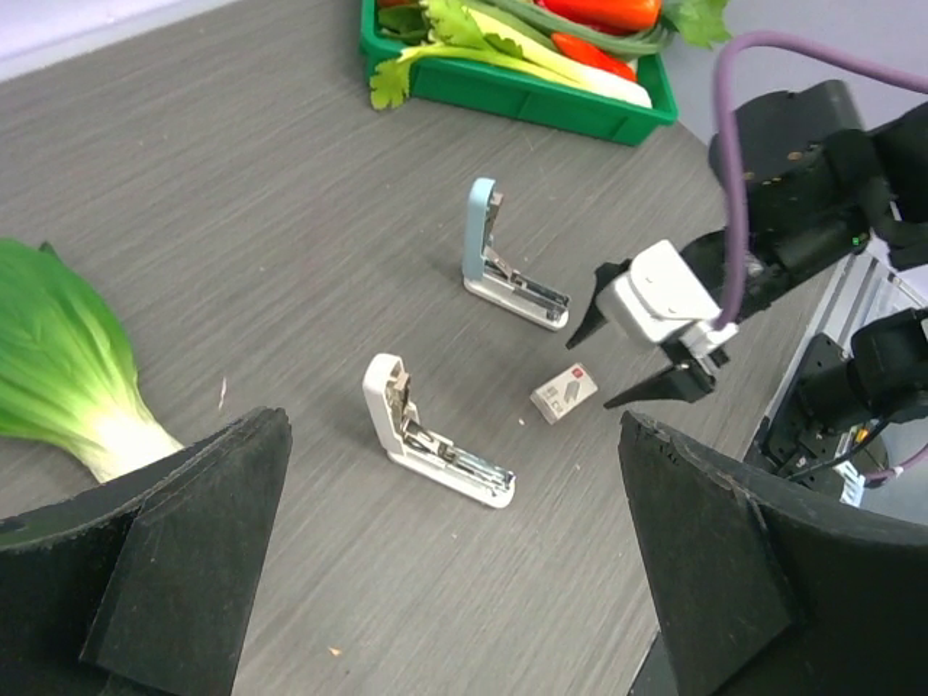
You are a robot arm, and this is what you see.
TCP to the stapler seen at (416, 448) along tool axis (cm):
13.2
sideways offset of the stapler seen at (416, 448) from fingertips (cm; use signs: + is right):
-3.1
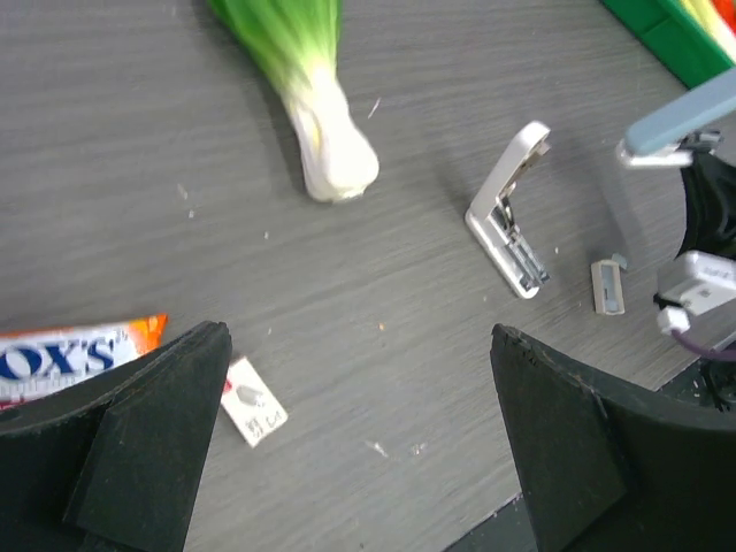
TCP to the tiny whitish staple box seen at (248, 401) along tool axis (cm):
5.1
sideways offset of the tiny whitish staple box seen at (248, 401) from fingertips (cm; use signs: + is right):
-7.8
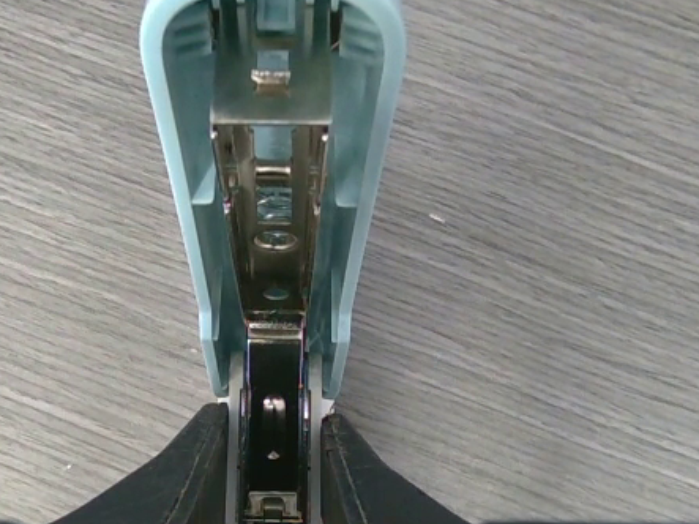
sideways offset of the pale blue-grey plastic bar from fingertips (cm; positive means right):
-1.0
